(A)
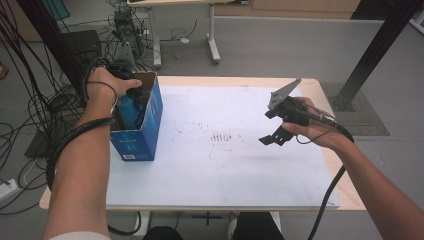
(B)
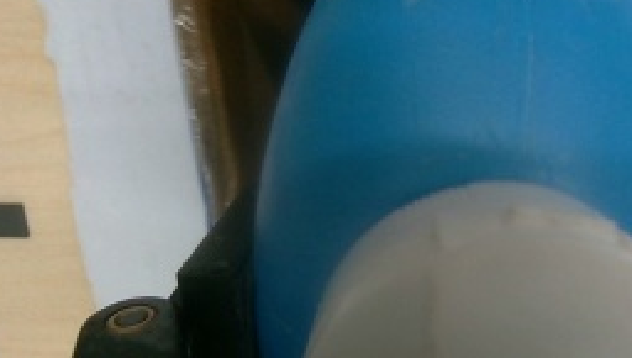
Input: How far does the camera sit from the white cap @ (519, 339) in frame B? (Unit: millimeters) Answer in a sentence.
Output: I'd estimate 54 millimeters.
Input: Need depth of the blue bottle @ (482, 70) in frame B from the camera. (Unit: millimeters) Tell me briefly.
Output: About 72 millimeters.
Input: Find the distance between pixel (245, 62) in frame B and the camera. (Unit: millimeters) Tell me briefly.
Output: Maybe 126 millimeters.
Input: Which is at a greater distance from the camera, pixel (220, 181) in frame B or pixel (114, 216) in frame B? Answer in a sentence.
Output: Pixel (114, 216) in frame B, it's more distant.
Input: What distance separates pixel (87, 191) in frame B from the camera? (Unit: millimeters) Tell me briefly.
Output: Looks like 306 millimeters.
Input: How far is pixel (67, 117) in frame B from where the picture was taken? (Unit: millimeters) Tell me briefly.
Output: About 295 millimeters from the camera.
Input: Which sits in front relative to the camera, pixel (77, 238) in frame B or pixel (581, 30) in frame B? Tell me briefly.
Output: Going with pixel (581, 30) in frame B.
